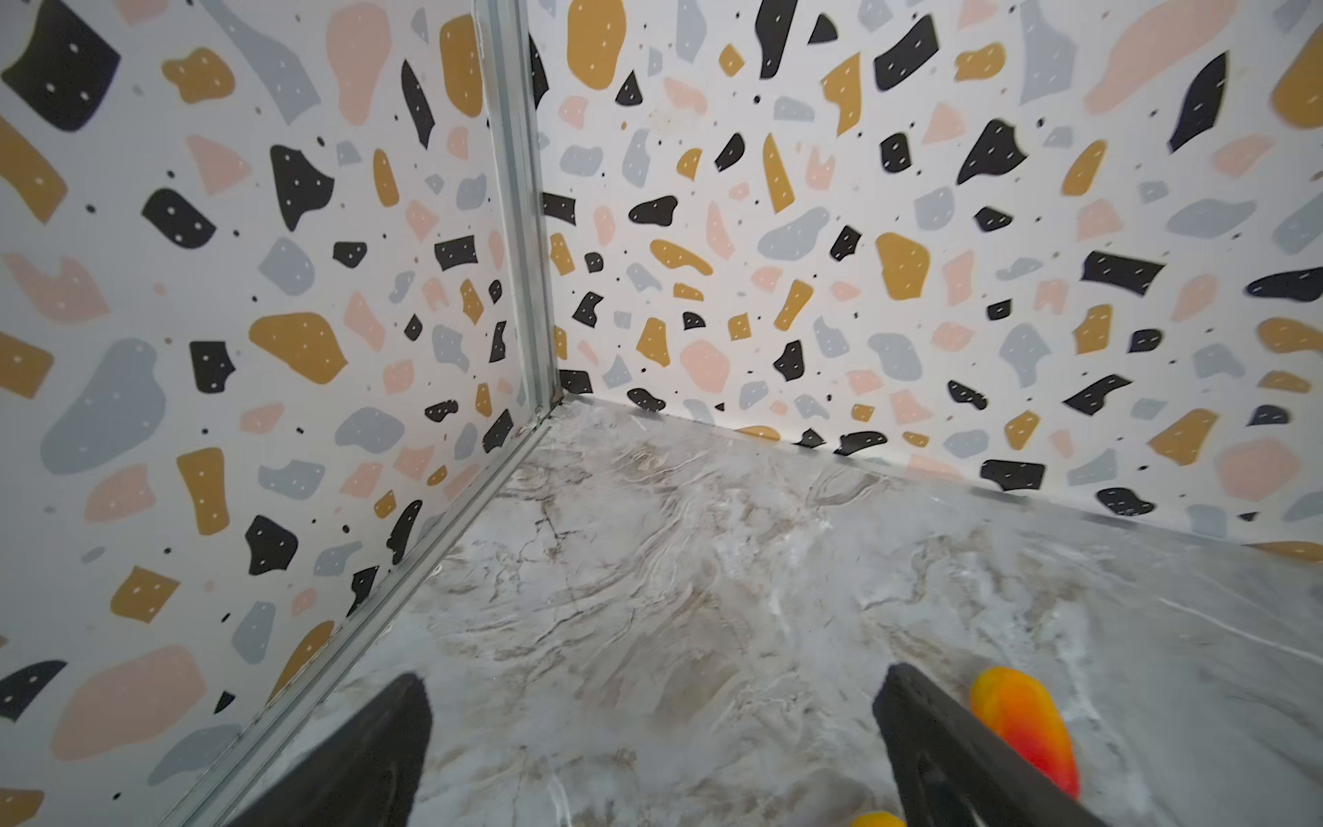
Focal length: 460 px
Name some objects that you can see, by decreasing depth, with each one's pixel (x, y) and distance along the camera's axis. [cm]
yellow object: [652, 343]; 53.2 cm
yellow object: [560, 255]; 50.7 cm
yellow object: [674, 256]; 46.9 cm
yellow object: [800, 292]; 45.3 cm
yellow object: [905, 262]; 41.3 cm
yellow object: [782, 194]; 41.2 cm
yellow object: [597, 29]; 38.8 cm
yellow object: [842, 87]; 36.2 cm
yellow object: [1081, 175]; 34.8 cm
yellow object: [386, 186]; 34.2 cm
yellow object: [985, 63]; 33.2 cm
yellow object: [1014, 705]; 26.1 cm

